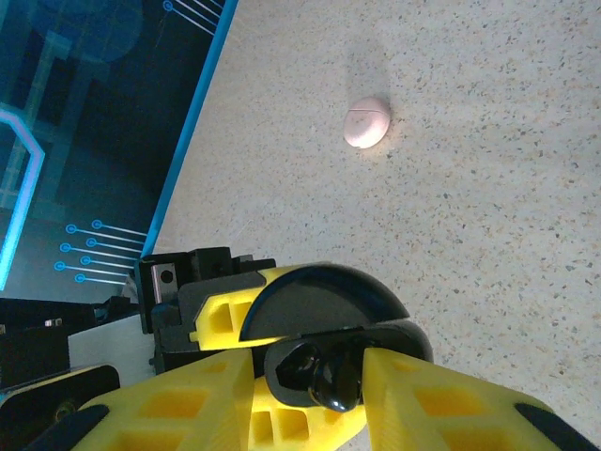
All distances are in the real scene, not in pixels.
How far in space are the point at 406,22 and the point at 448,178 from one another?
0.583ft

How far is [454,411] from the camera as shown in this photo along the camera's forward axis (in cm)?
7.1

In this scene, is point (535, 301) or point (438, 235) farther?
point (438, 235)

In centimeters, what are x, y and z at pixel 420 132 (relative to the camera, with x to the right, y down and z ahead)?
(10.3, -8.4, 31.8)

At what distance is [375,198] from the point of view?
1.110 ft

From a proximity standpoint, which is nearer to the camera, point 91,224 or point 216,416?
point 216,416

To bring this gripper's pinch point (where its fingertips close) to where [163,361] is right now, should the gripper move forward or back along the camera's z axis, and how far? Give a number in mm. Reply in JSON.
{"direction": "forward", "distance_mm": 53}

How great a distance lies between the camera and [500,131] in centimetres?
26.8

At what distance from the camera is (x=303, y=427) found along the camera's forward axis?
0.396ft

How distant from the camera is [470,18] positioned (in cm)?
30.7

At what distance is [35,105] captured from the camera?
598 millimetres

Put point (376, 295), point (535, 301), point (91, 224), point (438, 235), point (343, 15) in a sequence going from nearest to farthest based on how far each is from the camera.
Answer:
point (376, 295) < point (535, 301) < point (438, 235) < point (343, 15) < point (91, 224)

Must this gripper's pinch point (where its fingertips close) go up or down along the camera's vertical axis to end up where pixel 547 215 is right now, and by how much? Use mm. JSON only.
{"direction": "up", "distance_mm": 43}

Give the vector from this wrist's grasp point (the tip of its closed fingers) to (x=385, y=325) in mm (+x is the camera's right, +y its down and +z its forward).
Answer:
(20, -9, 3)

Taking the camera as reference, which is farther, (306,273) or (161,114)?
(161,114)

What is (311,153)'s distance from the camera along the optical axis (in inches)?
16.51

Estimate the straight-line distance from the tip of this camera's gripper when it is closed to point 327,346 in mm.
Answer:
9

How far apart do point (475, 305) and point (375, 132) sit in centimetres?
17.4

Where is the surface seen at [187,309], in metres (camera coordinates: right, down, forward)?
(-0.043, 0.030, 0.139)

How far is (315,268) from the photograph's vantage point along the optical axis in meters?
0.095

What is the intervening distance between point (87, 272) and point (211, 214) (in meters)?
0.337

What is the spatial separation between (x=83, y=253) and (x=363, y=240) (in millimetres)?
597

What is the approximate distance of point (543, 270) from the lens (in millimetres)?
229

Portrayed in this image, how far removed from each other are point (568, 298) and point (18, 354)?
26.7 cm

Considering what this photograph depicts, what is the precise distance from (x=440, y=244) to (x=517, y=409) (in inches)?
9.20

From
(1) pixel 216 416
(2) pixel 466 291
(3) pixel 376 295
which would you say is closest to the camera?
(1) pixel 216 416

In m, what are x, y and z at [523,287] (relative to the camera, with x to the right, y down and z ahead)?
(0.143, 0.037, 0.235)
